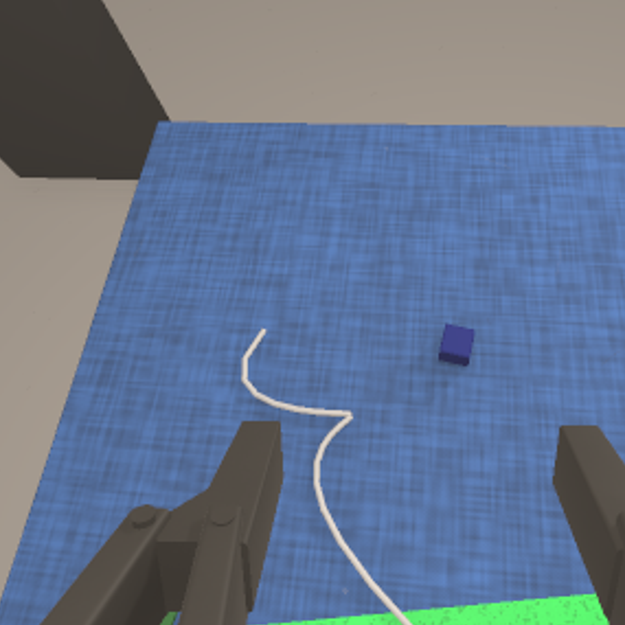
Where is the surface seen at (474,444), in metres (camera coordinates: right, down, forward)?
(0.113, 0.090, 0.408)

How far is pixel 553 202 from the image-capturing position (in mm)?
468

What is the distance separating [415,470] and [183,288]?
0.772 feet

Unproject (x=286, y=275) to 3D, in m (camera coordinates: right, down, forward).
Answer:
(-0.021, -0.032, 0.486)

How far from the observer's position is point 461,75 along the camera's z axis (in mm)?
1688

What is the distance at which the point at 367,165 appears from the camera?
20.28 inches

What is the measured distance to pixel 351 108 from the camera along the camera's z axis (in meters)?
1.71

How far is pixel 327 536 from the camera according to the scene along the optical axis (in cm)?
40.4

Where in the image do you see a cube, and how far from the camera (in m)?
[457, 345], 0.414 m

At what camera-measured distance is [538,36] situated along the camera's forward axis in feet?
5.58

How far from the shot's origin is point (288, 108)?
5.729ft

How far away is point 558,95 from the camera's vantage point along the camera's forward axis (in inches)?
62.99
